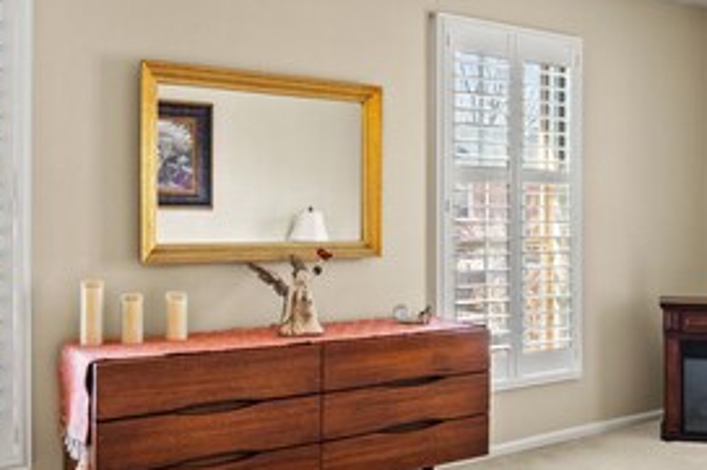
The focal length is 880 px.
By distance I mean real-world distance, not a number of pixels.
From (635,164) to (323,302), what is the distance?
2252 mm

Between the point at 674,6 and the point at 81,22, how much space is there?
11.9ft

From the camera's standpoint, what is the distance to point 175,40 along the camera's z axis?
143 inches

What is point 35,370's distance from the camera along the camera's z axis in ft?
11.0

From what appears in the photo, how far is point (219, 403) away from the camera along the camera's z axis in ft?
10.4

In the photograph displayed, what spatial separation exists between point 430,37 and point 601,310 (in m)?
1.88

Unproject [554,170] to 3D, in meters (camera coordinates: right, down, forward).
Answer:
(1.11, -0.36, 4.77)

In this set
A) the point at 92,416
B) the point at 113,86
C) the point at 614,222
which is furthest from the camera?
the point at 614,222

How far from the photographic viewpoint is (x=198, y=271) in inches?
145

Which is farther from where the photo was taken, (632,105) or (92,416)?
(632,105)

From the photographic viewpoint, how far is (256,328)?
3782mm

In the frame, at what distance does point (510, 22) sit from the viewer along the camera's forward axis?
4.63 m

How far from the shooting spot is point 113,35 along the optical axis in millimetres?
3506

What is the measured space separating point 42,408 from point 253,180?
1.21 m

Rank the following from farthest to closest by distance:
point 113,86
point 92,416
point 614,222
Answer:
point 614,222
point 113,86
point 92,416

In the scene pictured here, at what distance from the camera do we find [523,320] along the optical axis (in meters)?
4.63

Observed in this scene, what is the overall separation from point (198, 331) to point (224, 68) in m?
1.09

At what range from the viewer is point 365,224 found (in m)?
4.08

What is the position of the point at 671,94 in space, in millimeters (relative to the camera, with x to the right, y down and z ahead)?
(1984, -875, 5335)

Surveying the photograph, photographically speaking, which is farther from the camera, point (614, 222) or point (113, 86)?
point (614, 222)

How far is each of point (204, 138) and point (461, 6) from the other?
5.19 feet

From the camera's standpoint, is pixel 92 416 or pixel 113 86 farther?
pixel 113 86

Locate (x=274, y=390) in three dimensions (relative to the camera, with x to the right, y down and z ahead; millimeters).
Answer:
(-283, 573, 3287)
